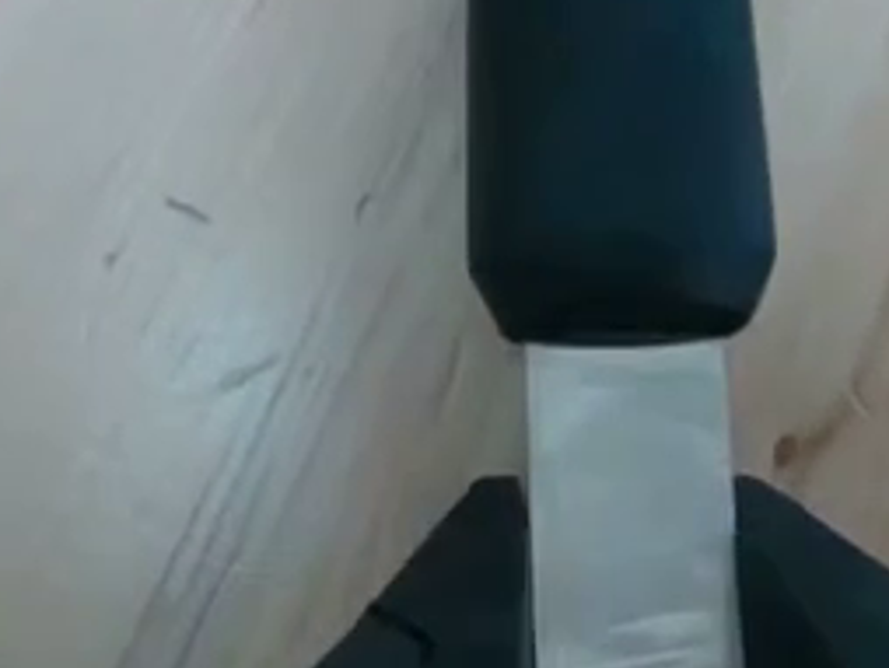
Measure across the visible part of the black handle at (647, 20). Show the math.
Physical span ≈ 2.4 cm
Edge pixels: (470, 20), (750, 20)
Span in pixels = 750 - 470 = 280 px
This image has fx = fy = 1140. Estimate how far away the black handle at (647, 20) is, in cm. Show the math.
Depth = focal length * physical span / span in pixels = 1140 * 2.4 / 280 = 9.8 cm
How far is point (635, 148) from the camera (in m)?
0.09
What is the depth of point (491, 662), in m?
0.07
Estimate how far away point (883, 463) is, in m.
0.12
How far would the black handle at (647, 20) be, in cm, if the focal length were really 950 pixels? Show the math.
Depth = focal length * physical span / span in pixels = 950 * 2.4 / 280 = 8.1 cm
